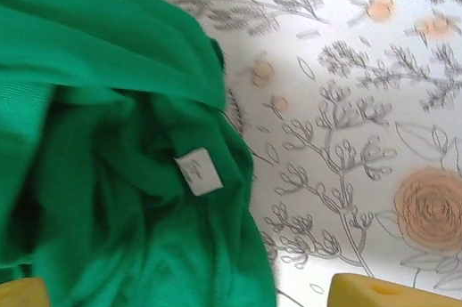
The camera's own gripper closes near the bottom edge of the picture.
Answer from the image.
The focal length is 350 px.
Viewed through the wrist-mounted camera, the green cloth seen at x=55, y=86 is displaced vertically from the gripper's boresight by 5 cm up.
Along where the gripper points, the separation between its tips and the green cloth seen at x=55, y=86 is 4 cm.
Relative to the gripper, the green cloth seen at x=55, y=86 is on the left.
